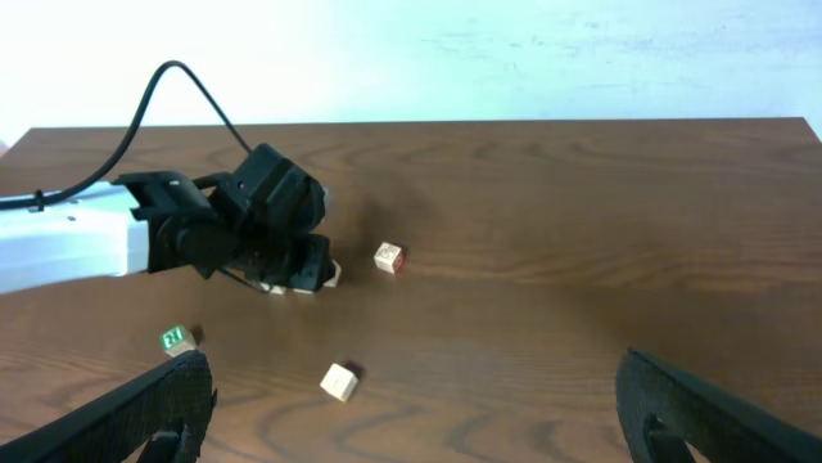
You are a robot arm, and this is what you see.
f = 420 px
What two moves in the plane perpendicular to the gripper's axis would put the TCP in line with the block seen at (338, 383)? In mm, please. Shift 85 millimeters to the left and 306 millimeters down.
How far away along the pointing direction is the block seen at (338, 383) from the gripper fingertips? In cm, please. 30.7 centimeters ahead.
